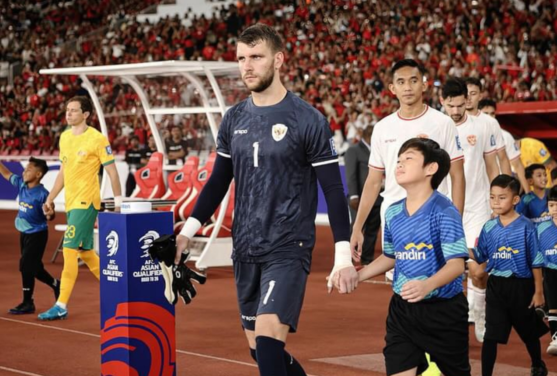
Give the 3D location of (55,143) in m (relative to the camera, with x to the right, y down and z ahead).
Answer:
(-6.76, -1.34, 31.39)

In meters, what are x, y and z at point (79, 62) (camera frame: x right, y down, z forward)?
(-7.30, -4.61, 38.00)

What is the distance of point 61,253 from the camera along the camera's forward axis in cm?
1769

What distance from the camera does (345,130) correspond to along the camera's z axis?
24.8 metres

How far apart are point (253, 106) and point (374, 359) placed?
3.45 meters

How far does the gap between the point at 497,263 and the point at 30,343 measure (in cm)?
420

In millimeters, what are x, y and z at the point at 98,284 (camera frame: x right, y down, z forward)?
(-2337, 1258, 13414)

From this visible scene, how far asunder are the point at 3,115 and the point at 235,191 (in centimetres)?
3301

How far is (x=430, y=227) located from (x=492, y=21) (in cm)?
2278

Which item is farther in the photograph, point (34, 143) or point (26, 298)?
point (34, 143)

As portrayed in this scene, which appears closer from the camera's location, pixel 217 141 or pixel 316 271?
pixel 217 141

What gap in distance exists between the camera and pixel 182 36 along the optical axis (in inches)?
1427

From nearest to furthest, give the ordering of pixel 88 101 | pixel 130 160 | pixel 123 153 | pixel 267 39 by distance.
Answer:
pixel 267 39
pixel 88 101
pixel 130 160
pixel 123 153

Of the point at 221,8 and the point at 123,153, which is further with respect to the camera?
the point at 221,8

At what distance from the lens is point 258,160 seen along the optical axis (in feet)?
17.9

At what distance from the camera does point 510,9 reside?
2719 cm

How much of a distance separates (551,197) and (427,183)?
9.91 ft

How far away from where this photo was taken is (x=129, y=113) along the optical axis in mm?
17016

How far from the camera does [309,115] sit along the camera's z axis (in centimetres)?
545

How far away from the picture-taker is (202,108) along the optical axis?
15500 mm

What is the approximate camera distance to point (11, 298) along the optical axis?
1216 cm

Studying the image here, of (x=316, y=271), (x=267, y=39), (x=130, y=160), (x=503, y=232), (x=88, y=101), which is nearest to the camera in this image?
(x=267, y=39)

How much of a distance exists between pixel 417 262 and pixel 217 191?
1.17 meters
